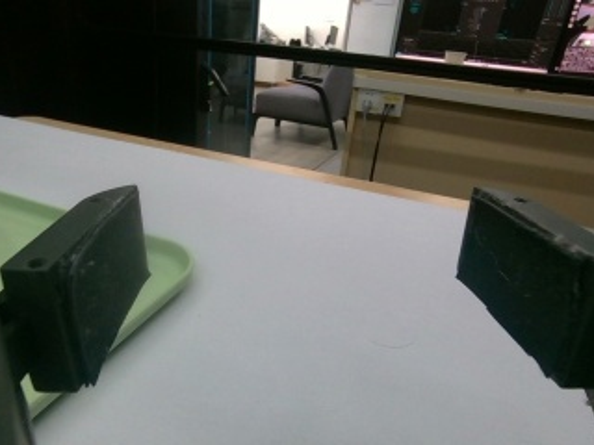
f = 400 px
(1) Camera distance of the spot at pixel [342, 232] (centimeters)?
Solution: Approximately 34.9 centimeters.
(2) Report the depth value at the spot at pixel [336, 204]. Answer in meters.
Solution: That's 0.408 meters.
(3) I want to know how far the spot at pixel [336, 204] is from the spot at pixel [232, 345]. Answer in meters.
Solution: Around 0.226 meters, point to point.
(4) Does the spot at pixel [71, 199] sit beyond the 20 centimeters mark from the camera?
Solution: yes
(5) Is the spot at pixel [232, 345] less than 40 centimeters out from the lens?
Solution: yes
